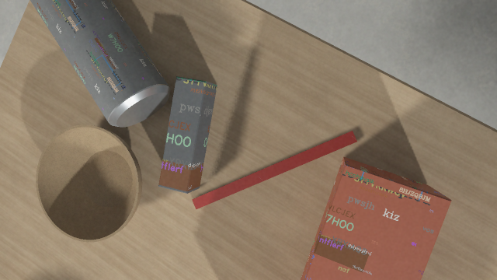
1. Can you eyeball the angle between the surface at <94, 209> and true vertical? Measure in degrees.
52 degrees
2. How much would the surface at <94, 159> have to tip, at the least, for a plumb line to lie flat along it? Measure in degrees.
89 degrees
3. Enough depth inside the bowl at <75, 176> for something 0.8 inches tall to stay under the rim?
Yes
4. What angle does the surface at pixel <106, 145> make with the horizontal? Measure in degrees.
39 degrees
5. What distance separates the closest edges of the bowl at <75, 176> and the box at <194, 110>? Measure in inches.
0.5 inches
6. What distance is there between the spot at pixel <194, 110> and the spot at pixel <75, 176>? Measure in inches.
5.2 inches
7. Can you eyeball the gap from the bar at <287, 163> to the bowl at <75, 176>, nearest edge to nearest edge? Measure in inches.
1.6 inches
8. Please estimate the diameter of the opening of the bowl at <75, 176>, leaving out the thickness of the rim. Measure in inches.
3.5 inches
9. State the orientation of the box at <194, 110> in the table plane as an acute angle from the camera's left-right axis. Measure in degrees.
79 degrees
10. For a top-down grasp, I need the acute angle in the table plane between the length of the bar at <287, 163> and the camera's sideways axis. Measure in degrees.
24 degrees
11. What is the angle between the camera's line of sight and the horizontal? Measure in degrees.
76 degrees
